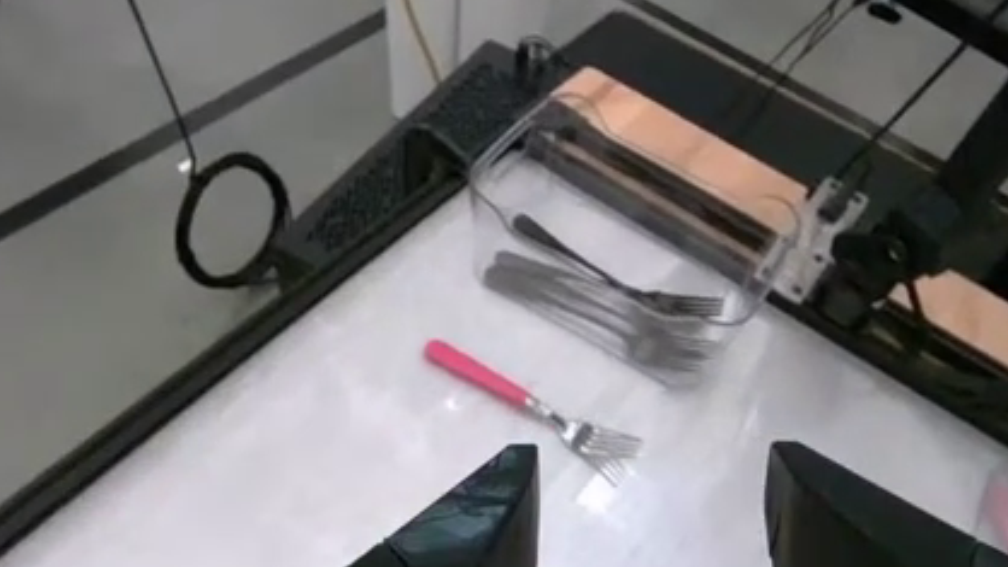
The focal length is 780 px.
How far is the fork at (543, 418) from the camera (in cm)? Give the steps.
True size ~ 17.4 cm
Opposite edges: (433, 363), (624, 459)
Size in pixels = sqrt((624 - 433)**2 + (459 - 363)**2) = 214 px
Distance = focal length * true size / size in pixels = 780 * 17.4 / 214 = 63.4 cm
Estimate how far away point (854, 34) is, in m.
2.776
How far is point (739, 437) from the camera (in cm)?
64.8
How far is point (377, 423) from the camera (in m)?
0.599
